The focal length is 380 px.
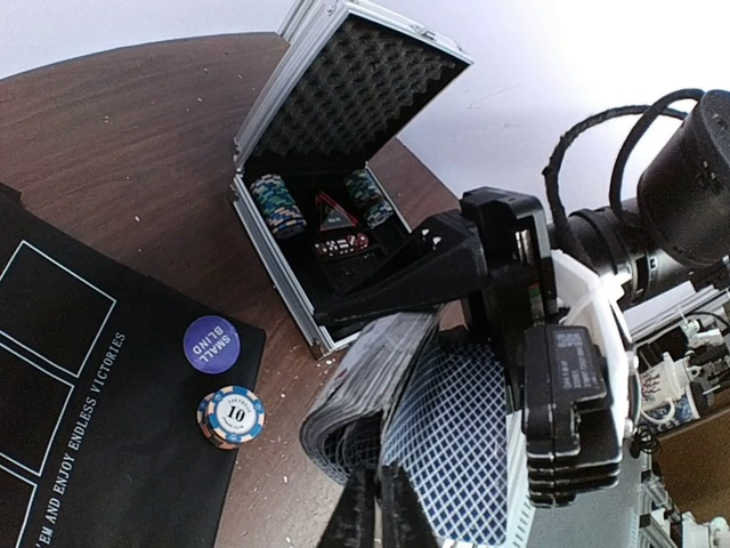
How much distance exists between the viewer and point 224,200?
0.382 metres

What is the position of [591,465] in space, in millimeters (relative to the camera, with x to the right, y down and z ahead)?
(51, 42, 74)

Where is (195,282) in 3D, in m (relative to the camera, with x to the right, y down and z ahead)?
(-0.161, -0.002, 0.317)

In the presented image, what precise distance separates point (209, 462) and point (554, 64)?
2.429 ft

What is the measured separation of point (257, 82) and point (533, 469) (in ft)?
2.036

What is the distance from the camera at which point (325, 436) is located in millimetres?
113

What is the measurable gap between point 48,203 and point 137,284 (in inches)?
4.96

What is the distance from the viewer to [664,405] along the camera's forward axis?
629 millimetres

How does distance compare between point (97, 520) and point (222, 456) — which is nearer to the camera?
point (97, 520)

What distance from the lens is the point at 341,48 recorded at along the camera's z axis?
291 mm

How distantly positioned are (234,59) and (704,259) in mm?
659

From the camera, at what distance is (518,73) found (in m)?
0.586

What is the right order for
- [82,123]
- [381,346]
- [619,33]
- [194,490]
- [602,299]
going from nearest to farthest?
[602,299], [381,346], [194,490], [82,123], [619,33]

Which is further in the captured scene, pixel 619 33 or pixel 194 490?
pixel 619 33

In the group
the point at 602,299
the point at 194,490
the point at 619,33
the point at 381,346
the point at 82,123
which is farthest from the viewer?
the point at 619,33

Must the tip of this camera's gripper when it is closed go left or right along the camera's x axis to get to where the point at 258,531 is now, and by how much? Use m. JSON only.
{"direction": "left", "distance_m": 0.090}

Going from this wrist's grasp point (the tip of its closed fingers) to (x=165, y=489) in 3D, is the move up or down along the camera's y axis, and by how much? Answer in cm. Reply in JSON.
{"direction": "down", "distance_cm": 9.0}

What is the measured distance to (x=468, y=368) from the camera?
15.9 centimetres

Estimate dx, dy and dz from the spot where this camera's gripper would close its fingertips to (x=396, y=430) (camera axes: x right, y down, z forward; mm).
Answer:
(5, -7, 19)

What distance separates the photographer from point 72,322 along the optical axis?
22.6cm

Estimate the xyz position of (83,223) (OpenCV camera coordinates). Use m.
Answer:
(-0.261, -0.055, 0.271)

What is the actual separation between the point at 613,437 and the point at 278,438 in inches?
10.67

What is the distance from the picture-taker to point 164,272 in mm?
302

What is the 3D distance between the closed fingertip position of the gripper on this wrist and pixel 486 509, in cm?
4.1

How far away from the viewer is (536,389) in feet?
0.291

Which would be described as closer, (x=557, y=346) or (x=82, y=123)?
(x=557, y=346)

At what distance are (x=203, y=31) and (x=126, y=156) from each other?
1.153 feet
